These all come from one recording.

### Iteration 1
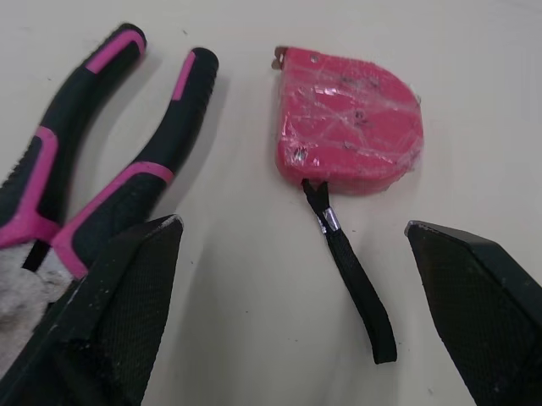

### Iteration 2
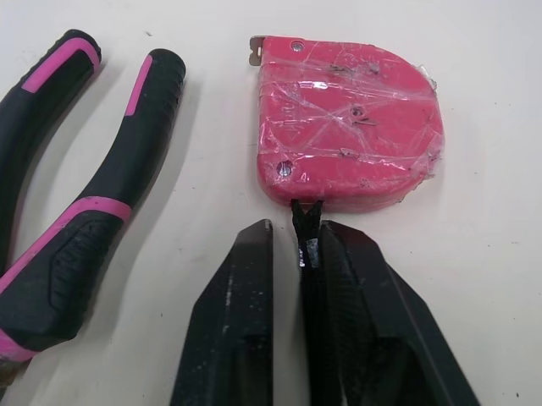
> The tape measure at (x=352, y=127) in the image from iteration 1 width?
5.7 cm wide.
